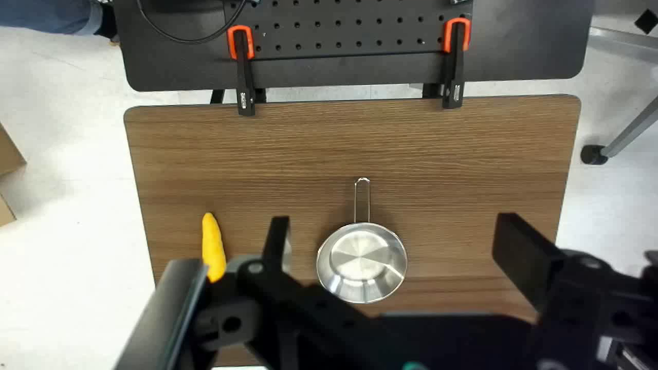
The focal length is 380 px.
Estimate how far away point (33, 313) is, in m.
1.499
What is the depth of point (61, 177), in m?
1.299
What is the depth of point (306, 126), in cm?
52.0
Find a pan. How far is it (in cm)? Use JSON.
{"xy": [361, 262], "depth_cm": 57.6}
